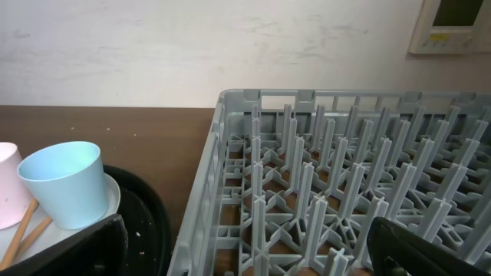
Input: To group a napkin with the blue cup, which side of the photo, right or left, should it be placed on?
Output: left
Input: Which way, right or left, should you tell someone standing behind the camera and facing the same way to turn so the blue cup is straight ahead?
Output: left
